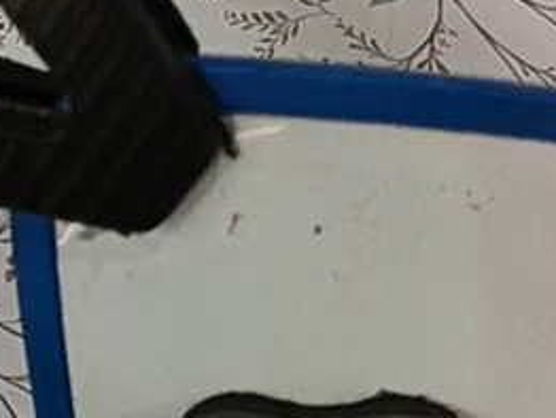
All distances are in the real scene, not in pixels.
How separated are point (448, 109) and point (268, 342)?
0.112 ft

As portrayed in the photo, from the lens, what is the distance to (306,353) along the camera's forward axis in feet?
0.276

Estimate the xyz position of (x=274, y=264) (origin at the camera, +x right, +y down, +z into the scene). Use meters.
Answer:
(0.000, 0.006, 0.080)

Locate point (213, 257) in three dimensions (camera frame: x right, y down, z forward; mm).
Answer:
(-7, 5, 81)

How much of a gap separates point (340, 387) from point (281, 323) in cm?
1.1

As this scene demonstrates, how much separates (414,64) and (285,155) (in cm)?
20.6

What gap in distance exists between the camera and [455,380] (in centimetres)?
8.4

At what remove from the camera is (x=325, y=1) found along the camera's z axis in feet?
0.927

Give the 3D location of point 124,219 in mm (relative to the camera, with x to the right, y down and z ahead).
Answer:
(-16, 1, 74)

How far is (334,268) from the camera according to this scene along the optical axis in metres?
0.080

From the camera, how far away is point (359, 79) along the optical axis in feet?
0.238

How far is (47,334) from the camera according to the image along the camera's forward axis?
86 mm

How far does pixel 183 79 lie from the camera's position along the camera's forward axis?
0.069m

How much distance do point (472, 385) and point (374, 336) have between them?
1.4 centimetres

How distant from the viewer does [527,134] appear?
0.239 ft

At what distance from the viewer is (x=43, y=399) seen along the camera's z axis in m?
0.090
